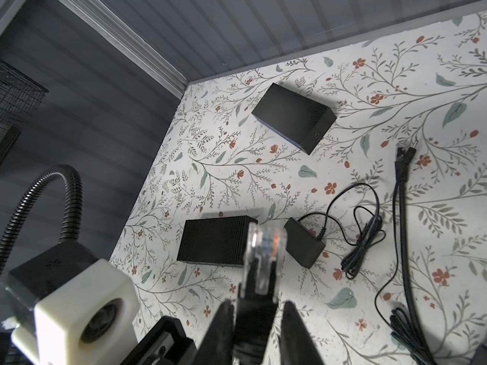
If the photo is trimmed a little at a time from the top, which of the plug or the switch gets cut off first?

the switch

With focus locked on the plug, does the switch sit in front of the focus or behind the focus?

behind the focus

